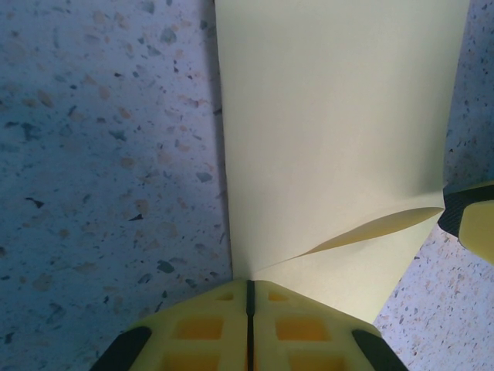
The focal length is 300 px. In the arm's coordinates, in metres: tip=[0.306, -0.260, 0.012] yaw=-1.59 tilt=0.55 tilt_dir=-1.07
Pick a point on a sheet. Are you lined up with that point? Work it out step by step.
Sheet: at (332, 140)
Where the gripper would land: (247, 292)
Offset right in the picture ≈ 0.029 m
Offset up in the picture ≈ 0.047 m
Picture right, in the arm's axes = (cos(yaw), sin(yaw)) = (cos(-1.59), sin(-1.59)) = (-0.019, -1.000)
Picture up, in the arm's axes = (-sin(yaw), cos(yaw)) = (1.000, -0.019)
Move = offset right × picture right + offset up × picture up = 0.029 × (-0.019, -1.000) + 0.047 × (1.000, -0.019) = (0.046, -0.030) m
Goal = tip + move = (0.306, -0.260) + (0.046, -0.030) = (0.352, -0.290) m
Length of the move = √(0.046² + (-0.030)²) = 0.055 m
Lined up (within 0.02 m)? 0.055 ≥ 0.02, so no
